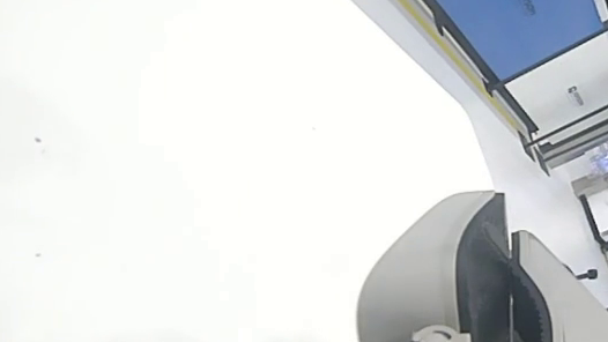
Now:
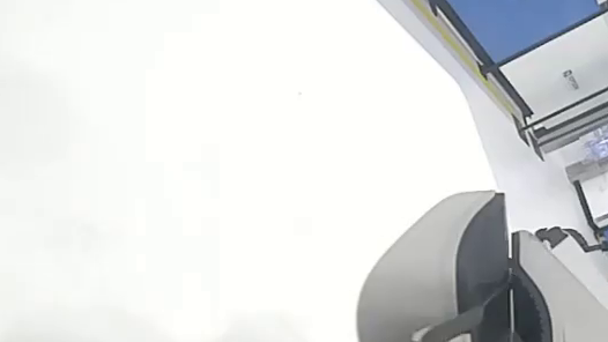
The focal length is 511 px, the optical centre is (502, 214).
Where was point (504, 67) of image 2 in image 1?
[509, 84]
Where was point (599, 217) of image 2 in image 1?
[605, 231]
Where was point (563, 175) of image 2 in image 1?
[569, 189]
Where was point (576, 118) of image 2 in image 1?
[581, 133]
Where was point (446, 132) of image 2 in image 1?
[448, 152]
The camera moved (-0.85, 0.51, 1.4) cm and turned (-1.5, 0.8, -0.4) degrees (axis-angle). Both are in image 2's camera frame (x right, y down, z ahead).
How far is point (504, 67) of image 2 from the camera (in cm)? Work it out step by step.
Match in image 1: (509, 84)
Lens distortion: small
Without the rotation = (509, 84) rotated by (1.5, -0.8, 0.4) degrees = (503, 70)
Disparity in y = 70 - 67 = 3 px, too small to triangulate
Depth ≈ 280.2 cm
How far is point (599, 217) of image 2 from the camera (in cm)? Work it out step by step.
Match in image 1: (605, 231)
Lens distortion: small
Without the rotation = (605, 231) rotated by (1.5, -0.8, 0.4) degrees = (597, 218)
Disparity in x = 597 - 599 = -2 px, too small to triangulate
Depth ≈ 358.0 cm
